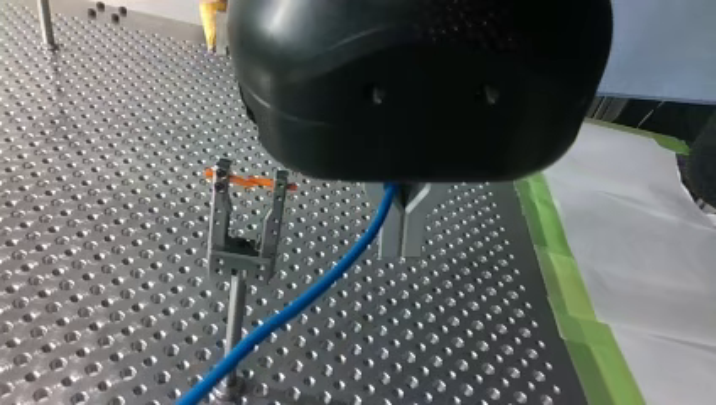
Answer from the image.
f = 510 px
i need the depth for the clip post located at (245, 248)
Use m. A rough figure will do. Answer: 0.24m
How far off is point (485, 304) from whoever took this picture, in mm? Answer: 429mm
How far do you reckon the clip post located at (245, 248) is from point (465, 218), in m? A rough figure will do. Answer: 0.32m
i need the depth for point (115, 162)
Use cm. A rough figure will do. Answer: 46cm
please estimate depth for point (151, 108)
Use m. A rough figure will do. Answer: 0.54m
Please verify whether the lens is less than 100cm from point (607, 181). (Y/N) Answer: Y
